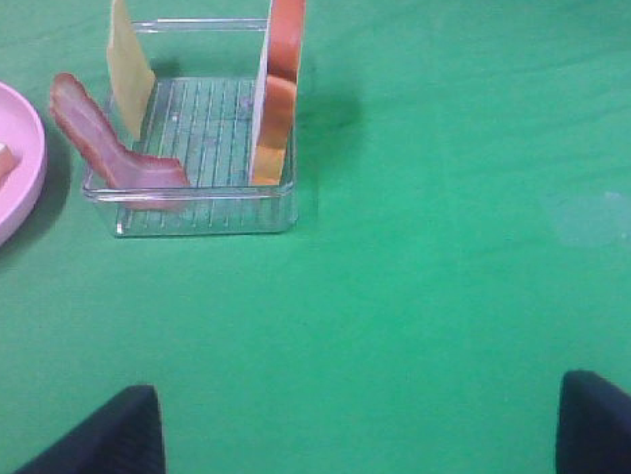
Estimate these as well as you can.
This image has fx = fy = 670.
fingertip plane to the bacon strip at (126, 169)	36.1 cm.
sideways alignment to the bacon strip at (126, 169)	Left 14.9 cm.
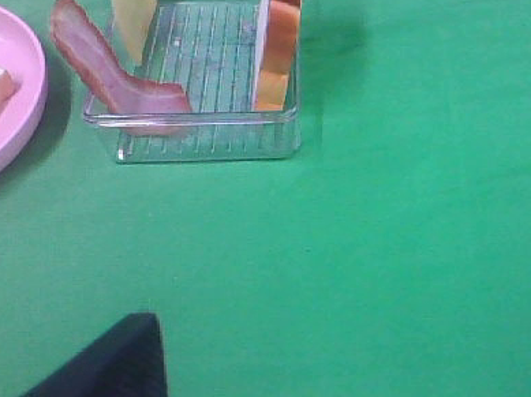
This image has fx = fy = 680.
fingertip plane to the bacon strip at (127, 94)	36.1 cm.
sideways alignment to the bacon strip at (127, 94)	Left 14.9 cm.
